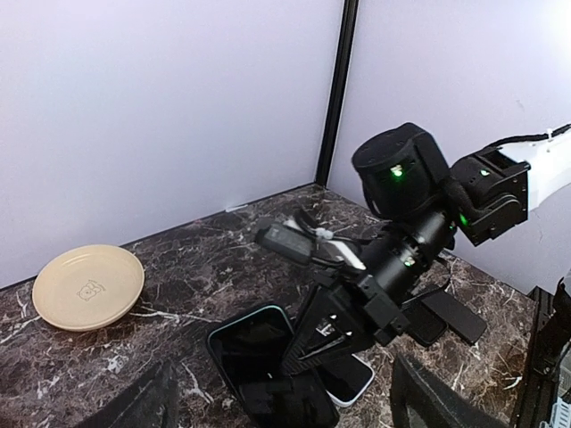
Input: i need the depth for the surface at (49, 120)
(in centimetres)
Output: Roughly 38.5 cm from the viewpoint.
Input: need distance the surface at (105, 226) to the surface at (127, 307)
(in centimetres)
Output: About 21.7 cm apart.
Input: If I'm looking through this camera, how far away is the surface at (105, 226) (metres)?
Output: Roughly 0.540 m.
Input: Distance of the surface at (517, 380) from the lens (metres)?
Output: Its depth is about 0.346 m.
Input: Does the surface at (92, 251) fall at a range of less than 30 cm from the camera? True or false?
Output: False
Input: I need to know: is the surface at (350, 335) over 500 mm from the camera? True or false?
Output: False
